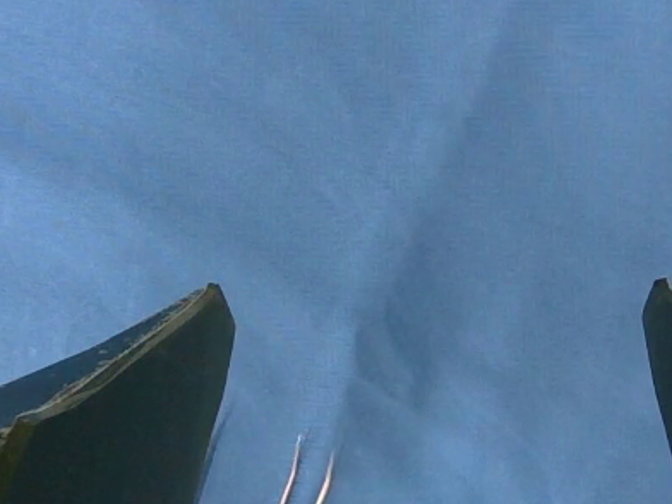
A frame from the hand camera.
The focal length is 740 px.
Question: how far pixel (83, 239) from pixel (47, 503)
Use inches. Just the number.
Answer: 6.1

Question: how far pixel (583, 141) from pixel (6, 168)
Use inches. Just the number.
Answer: 7.1

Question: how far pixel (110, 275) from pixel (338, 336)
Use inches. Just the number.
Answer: 2.8

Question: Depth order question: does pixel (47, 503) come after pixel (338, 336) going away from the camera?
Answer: No

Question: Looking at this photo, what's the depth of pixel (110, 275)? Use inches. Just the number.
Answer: 9.2

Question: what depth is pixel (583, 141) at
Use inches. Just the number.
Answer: 9.5

